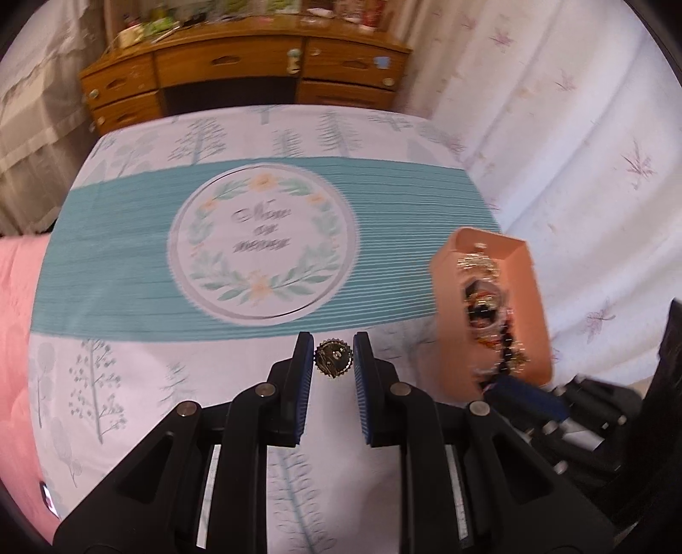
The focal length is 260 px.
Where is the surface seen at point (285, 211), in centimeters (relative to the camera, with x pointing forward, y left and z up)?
(27.9, 5.4, 6.2)

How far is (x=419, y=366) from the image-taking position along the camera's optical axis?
0.732 feet

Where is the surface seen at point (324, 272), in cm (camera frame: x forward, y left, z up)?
(25.3, 1.0, -0.4)

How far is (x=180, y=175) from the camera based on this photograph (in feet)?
0.924

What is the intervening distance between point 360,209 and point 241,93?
739 mm

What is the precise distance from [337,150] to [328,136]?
0.121ft

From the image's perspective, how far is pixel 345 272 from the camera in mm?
256

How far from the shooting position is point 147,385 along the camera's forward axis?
17.0 centimetres

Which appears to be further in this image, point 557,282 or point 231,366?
point 557,282

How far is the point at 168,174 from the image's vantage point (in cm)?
28.0

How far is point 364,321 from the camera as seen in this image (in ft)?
0.774

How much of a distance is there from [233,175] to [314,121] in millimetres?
174

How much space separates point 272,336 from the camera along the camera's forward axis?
21.5 cm

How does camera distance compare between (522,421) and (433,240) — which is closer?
(522,421)

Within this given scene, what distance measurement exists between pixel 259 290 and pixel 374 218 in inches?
5.98

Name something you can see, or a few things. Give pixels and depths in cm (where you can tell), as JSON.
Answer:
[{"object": "round gold brooch", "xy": [333, 358], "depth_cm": 12.1}, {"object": "peach tray", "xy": [533, 307], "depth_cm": 24.1}, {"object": "pink quilt", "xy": [13, 320]}, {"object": "wooden desk", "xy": [239, 73], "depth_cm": 62.8}, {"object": "tree-patterned cloth", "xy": [128, 341], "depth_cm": 18.3}, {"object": "white flowered curtain", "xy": [576, 149]}]

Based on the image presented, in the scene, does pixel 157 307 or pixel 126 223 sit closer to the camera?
pixel 157 307

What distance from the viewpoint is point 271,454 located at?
0.167 metres
